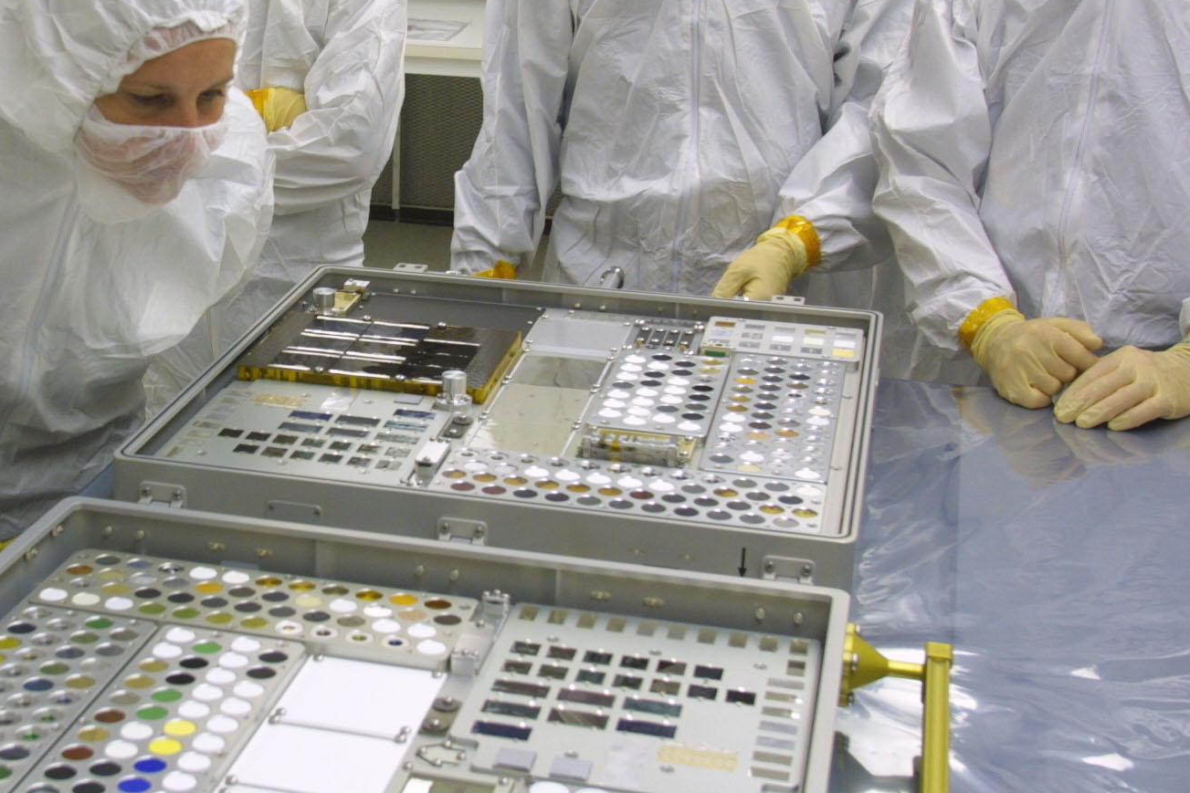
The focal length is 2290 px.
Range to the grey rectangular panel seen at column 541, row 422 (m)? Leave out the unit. 1.95
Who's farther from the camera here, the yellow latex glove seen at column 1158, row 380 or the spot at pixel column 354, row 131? spot at pixel column 354, row 131
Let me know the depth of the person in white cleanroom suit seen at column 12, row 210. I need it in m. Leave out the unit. 2.06
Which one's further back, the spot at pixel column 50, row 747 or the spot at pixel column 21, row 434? spot at pixel column 21, row 434
